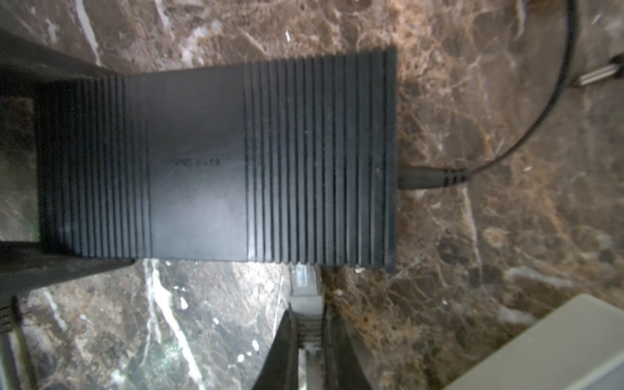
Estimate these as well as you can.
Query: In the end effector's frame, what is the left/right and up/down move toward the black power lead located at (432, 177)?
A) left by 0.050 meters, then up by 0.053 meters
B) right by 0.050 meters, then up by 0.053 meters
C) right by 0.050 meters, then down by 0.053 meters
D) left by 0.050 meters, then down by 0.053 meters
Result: B) right by 0.050 meters, then up by 0.053 meters
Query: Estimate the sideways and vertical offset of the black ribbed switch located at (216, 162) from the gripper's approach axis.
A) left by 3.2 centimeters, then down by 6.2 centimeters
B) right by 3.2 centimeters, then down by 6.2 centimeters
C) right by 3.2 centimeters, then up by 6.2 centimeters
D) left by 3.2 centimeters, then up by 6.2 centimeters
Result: D) left by 3.2 centimeters, then up by 6.2 centimeters
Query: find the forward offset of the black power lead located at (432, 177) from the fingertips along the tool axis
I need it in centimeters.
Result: 1.9 centimeters
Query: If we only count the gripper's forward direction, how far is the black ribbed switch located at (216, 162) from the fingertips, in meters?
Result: 0.011 meters
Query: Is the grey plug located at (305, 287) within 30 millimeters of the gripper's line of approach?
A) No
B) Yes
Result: B) Yes
